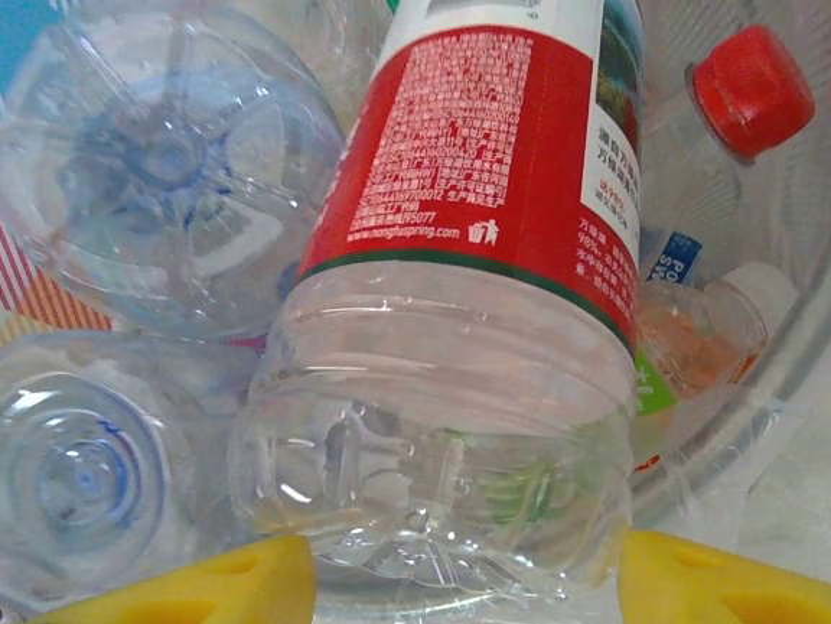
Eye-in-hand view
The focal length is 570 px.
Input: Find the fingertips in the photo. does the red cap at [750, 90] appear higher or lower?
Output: Higher
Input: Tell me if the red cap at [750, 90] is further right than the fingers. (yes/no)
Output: Yes
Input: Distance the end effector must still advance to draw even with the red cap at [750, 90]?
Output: About 3.4in
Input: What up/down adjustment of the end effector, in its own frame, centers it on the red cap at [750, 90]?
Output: Up by 2.7in
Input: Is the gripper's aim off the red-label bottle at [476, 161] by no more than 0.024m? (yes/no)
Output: No
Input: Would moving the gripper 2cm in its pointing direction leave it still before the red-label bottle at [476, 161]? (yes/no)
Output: Yes
